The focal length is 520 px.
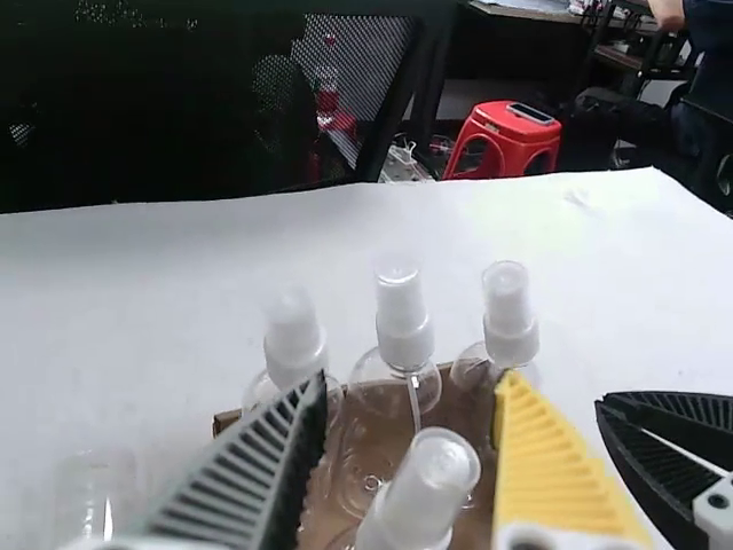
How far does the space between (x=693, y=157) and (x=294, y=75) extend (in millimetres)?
1403

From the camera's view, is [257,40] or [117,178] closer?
[257,40]

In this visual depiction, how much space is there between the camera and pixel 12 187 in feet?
1.726

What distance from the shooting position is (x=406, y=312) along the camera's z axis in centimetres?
19.3

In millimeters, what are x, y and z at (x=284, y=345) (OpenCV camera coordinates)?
(-28, 24, 174)

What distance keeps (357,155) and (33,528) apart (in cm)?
51.0

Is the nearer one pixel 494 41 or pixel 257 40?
pixel 257 40

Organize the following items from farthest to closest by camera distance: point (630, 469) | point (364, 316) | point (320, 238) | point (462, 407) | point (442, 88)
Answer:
1. point (442, 88)
2. point (320, 238)
3. point (364, 316)
4. point (462, 407)
5. point (630, 469)

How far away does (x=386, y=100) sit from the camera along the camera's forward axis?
0.587 meters

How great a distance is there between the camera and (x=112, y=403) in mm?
297

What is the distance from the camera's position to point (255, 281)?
0.396 m

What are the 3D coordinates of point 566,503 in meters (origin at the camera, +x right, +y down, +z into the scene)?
(0.031, 0.036, 0.082)

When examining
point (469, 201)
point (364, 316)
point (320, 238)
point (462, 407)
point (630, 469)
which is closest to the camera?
point (630, 469)

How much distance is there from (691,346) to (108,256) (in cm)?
45.9

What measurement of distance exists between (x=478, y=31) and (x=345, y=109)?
159.2 cm

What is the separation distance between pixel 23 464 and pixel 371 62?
1.453 feet

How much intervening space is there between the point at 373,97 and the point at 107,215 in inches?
11.98

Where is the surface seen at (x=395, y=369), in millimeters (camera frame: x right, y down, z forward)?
(11, 38, 211)

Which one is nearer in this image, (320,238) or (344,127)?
(320,238)

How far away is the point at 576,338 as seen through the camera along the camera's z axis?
39.8cm

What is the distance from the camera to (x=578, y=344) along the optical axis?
394mm

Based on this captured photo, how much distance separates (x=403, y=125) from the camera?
2141 mm

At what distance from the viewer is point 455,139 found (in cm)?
222.9
